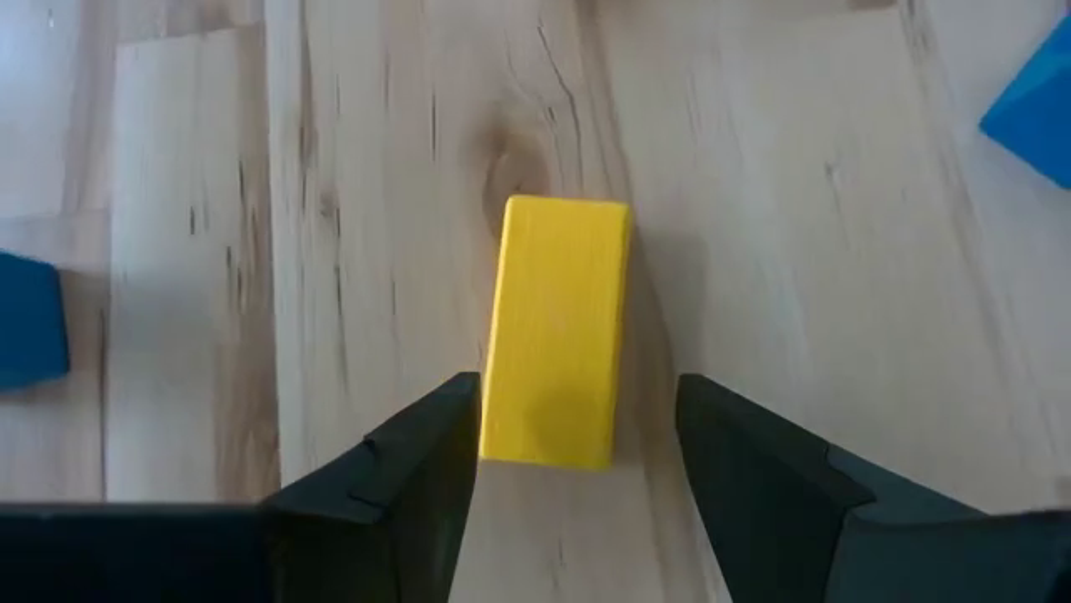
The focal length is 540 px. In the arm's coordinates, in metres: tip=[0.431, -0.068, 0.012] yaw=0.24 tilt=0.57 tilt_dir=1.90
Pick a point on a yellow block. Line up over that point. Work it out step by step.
Yellow block: pixel (553, 332)
Spot straight below the gripper: (588, 401)
Offset right in the picture ≈ -0.008 m
Offset up in the picture ≈ 0.014 m
Picture right, in the arm's axes = (cos(yaw), sin(yaw)) = (cos(0.24), sin(0.24)) = (0.971, 0.238)
Picture up, in the arm's axes = (-sin(yaw), cos(yaw)) = (-0.238, 0.971)
Move = offset right × picture right + offset up × picture up = -0.008 × (0.971, 0.238) + 0.014 × (-0.238, 0.971) = (-0.011, 0.012) m
Target = tip + move = (0.431, -0.068) + (-0.011, 0.012) = (0.420, -0.056) m
Length of the move = √((-0.011)² + 0.012²) = 0.016 m
Lined up before moving (within 0.02 m)? 0.016 < 0.02, so yes
